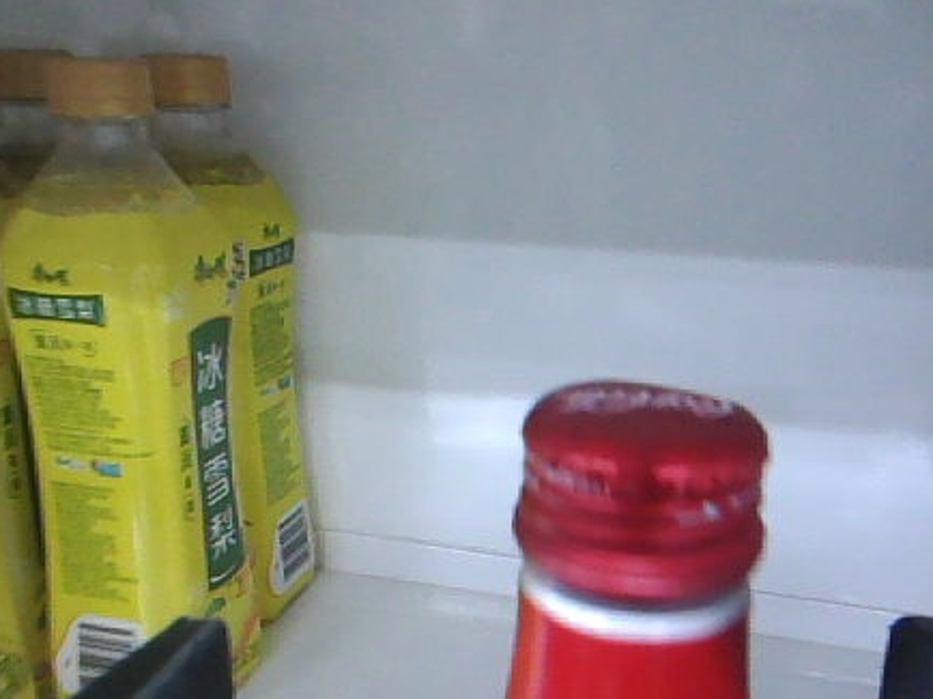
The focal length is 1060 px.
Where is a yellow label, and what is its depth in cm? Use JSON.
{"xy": [254, 214], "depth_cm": 39.9}
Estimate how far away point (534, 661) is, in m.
0.119
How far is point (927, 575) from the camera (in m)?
0.411
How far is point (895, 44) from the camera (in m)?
0.364
